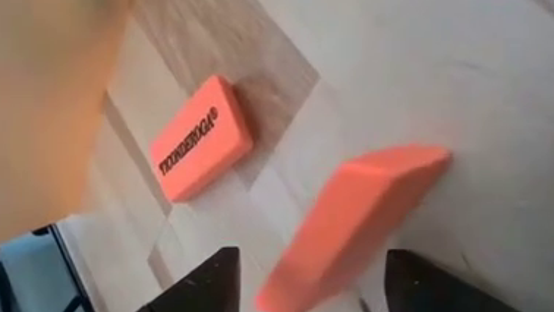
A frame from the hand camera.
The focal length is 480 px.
Query: The spot at x=207, y=75: less than 60 millimeters from camera?
a: No
b: Yes
Result: a
Query: I want to know how far the spot at x=361, y=172 is from the camera.
a: 166 millimeters
b: 88 millimeters
c: 586 millimeters
d: 312 millimeters
Result: b
Query: Distance from camera: which is greater, the spot at x=296, y=166 or the spot at x=528, y=210?
a: the spot at x=528, y=210
b: the spot at x=296, y=166
Result: b
Query: Depth reading at the spot at x=370, y=180?
a: 87 millimeters
b: 131 millimeters
Result: a
Query: Checking: how far is the spot at x=493, y=153 from my camera right now?
a: 59 millimeters
b: 39 millimeters
c: 134 millimeters
d: 89 millimeters
Result: d
